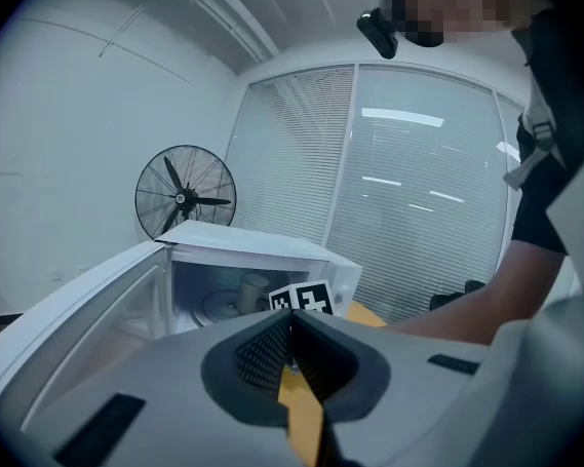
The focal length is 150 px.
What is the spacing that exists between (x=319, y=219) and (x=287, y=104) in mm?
1004

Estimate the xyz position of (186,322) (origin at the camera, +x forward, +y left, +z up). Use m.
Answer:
(0.286, 0.244, -0.208)

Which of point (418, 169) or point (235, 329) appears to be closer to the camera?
point (235, 329)

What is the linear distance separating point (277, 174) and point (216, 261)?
3.182 feet

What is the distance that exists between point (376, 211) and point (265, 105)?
1.31m

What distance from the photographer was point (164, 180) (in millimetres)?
875

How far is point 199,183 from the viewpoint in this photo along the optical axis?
39.63 inches

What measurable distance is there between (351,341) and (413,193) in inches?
37.76

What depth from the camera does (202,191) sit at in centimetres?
103.1

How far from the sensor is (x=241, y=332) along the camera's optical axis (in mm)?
68

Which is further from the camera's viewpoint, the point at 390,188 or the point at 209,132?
the point at 209,132

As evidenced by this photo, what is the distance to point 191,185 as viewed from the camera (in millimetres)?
988

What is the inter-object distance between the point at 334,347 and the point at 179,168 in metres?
1.29

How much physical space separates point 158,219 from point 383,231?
4.832 feet

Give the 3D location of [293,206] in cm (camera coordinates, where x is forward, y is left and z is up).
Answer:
(103.9, -0.7, 18.1)

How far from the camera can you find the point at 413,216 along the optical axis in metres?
0.72

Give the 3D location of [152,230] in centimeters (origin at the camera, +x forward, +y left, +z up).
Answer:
(88.6, 100.4, 2.4)

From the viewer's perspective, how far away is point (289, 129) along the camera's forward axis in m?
1.05

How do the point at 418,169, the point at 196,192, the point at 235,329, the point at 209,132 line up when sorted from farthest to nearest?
1. the point at 209,132
2. the point at 196,192
3. the point at 418,169
4. the point at 235,329

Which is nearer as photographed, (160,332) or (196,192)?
(160,332)

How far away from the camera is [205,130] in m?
1.18

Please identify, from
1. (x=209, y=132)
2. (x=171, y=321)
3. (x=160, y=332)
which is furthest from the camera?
(x=209, y=132)

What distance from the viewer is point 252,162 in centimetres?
119.7
